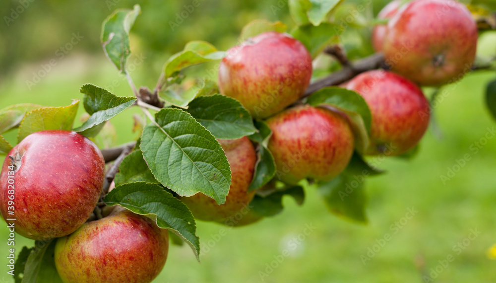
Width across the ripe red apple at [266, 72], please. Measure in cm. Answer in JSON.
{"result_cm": 7.2}
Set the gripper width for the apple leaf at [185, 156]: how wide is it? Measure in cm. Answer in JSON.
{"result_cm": 4.5}
